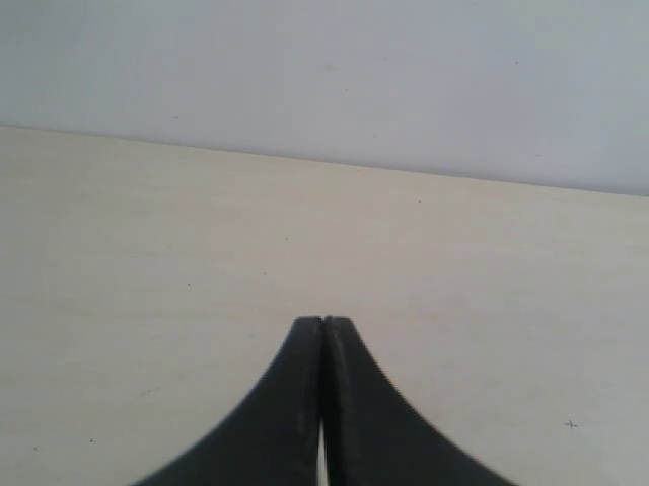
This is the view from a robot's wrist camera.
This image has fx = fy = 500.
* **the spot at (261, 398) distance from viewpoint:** 8.0 centimetres.
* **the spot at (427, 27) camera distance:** 57.4 centimetres.
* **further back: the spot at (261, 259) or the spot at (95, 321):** The spot at (261, 259).
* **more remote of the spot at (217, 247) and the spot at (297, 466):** The spot at (217, 247).
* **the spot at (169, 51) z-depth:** 54.7 centimetres.
